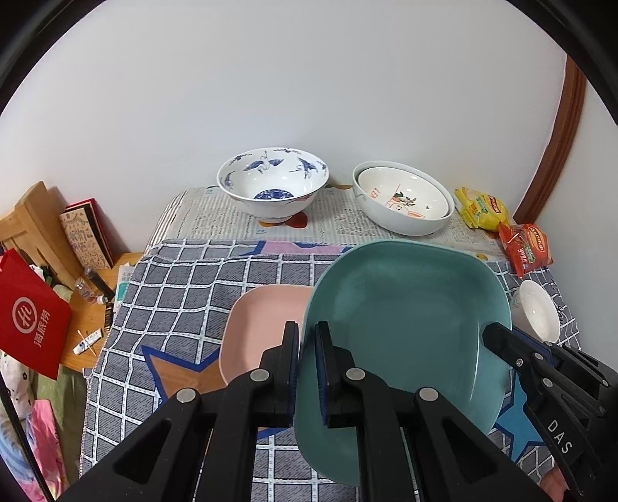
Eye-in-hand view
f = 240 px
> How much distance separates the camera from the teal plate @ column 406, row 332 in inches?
About 5.5 in
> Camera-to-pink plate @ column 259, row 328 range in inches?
About 10.4 in
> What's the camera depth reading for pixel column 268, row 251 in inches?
About 13.2 in
